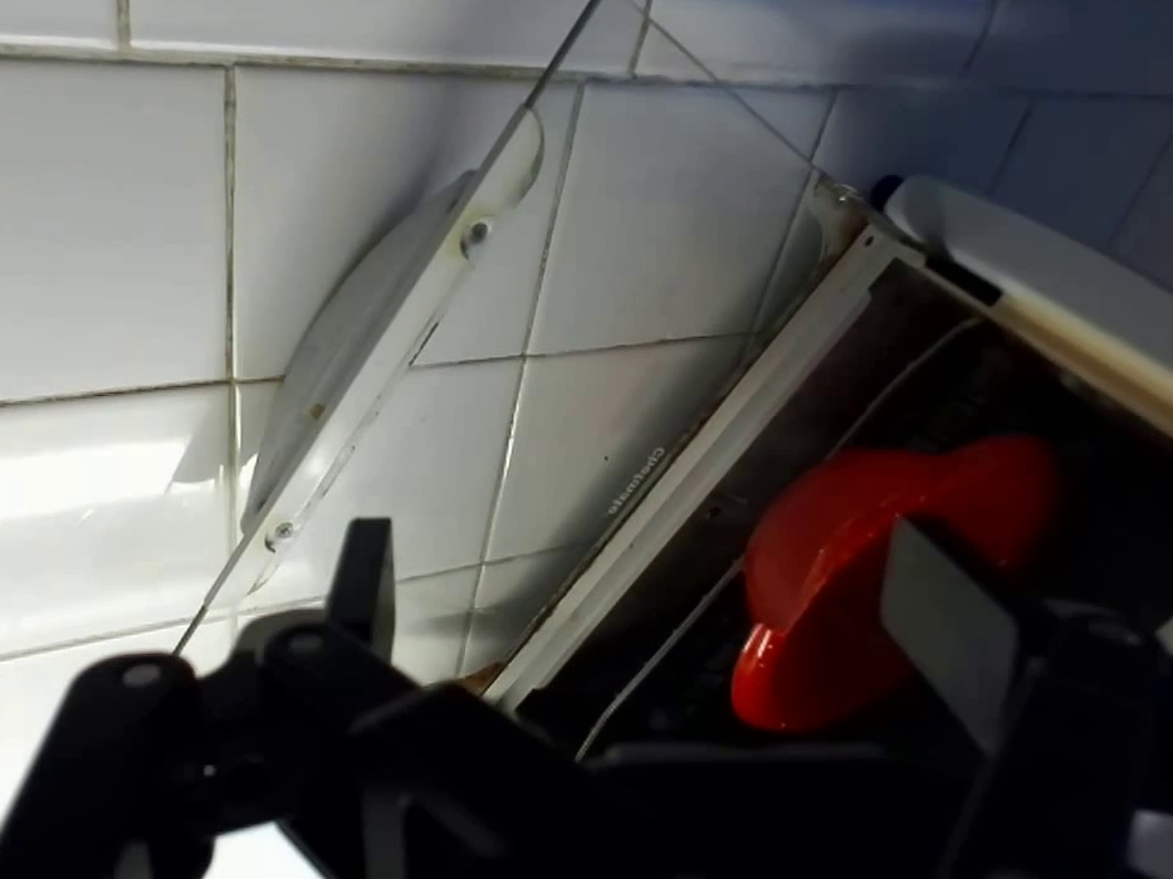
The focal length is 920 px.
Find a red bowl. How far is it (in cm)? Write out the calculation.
Location: (824, 626)
Endpoints: (731, 694), (1003, 435)
Size in pixels = √((1003 − 731)² + (694 − 435)²) = 376 px
True size ≈ 13.9 cm
Distance from the camera = focal length × true size / size in pixels = 920 × 13.9 / 376 = 34.0 cm
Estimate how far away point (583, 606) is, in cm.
42.1
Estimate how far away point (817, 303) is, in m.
0.362
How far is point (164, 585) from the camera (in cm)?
35.4
